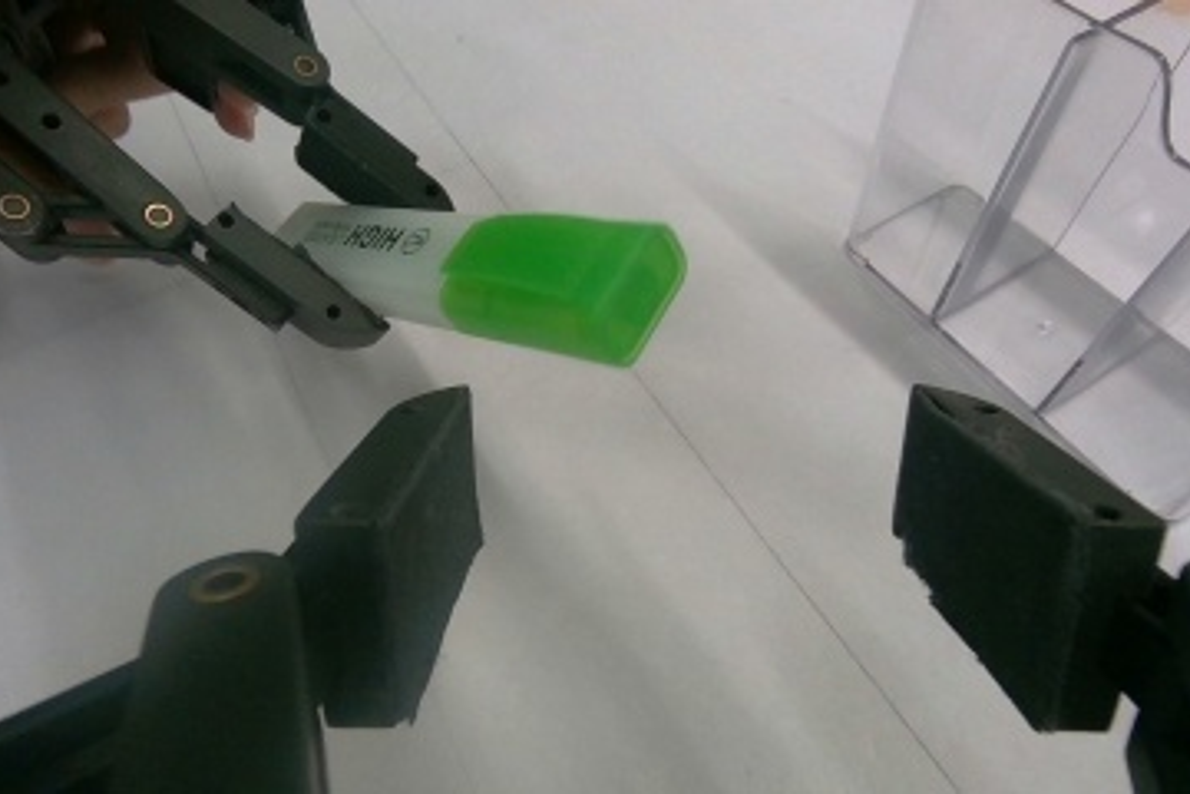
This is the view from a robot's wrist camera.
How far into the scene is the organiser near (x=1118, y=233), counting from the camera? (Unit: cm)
15.8 cm or so.

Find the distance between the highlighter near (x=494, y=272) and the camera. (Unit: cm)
12.6 cm.

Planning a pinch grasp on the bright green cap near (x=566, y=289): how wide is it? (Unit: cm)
Around 2.3 cm across.

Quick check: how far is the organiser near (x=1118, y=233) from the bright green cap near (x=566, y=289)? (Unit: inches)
5.0 in or so.

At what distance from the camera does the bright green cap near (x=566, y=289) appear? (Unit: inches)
Roughly 4.6 in.

